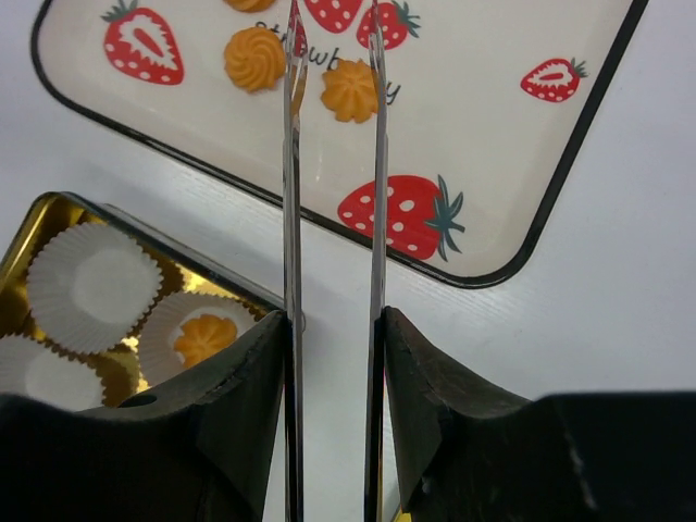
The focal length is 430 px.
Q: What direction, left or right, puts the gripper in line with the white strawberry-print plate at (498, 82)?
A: right
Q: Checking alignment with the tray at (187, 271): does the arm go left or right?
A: left
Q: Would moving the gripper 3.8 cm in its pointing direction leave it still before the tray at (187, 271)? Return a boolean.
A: true
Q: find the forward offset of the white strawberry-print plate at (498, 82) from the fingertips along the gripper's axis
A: about 20 cm
